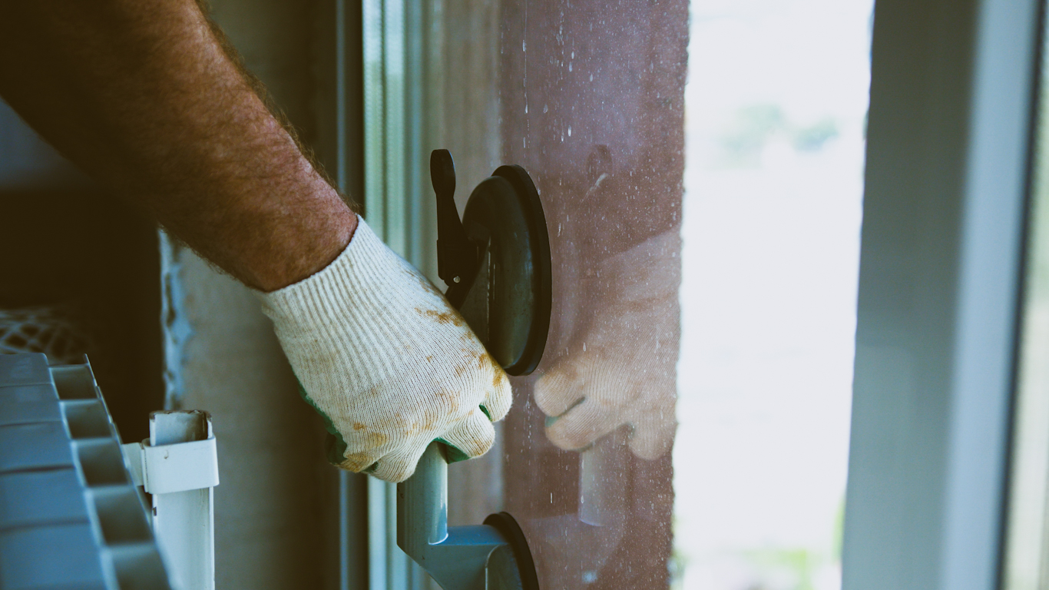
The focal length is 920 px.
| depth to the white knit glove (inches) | 20.8 |
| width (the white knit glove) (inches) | 3.8 |
